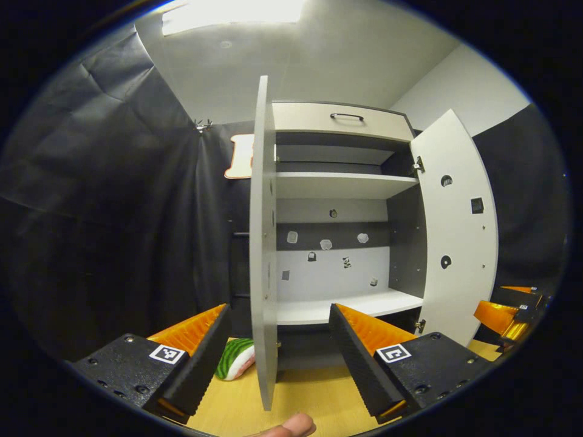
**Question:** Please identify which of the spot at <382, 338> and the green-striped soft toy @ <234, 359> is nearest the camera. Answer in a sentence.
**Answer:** Measured from the camera, the closer of the spot at <382, 338> and the green-striped soft toy @ <234, 359> is the spot at <382, 338>.

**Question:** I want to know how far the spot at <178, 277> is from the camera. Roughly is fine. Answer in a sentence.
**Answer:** The spot at <178, 277> has a depth from the camera of 71 cm.

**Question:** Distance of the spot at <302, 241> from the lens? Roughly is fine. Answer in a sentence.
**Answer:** Looking through the camera, the spot at <302, 241> is about 76 cm away.

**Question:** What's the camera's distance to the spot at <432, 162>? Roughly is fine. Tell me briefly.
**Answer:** The depth of the spot at <432, 162> is 44 cm.

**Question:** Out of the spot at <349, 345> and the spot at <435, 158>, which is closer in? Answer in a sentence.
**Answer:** Between the spot at <349, 345> and the spot at <435, 158>, the one more in the foreground is the spot at <349, 345>.

